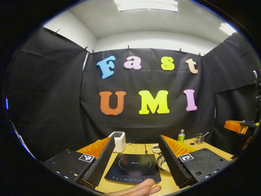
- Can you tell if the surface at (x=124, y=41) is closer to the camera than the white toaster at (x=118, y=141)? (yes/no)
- No.
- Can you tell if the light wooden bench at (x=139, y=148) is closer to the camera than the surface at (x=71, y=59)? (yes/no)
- Yes.
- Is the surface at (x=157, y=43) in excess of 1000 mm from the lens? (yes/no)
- Yes.
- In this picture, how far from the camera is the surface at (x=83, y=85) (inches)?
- 38.6 in.
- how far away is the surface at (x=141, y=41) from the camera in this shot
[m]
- 1.574 m.
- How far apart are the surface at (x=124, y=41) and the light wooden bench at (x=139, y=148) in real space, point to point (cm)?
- 230.0 cm.
